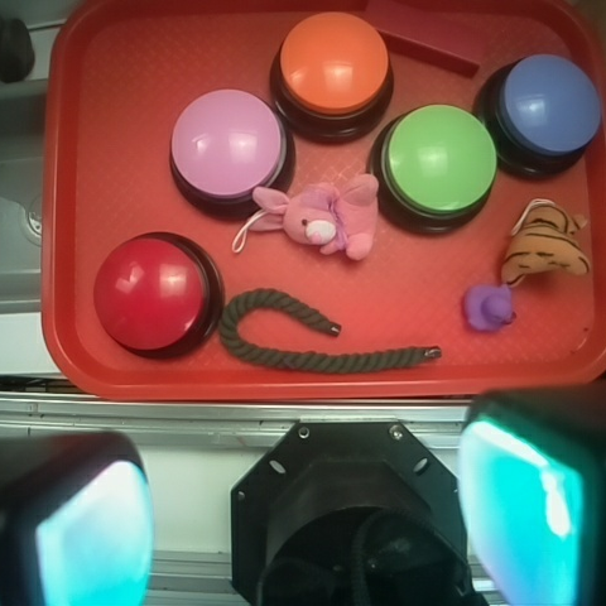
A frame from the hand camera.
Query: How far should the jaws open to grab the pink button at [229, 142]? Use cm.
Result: 7 cm
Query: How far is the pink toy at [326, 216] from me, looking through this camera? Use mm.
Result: 262 mm
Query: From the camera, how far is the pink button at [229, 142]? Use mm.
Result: 257 mm
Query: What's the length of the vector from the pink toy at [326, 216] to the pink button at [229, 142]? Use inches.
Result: 3 in
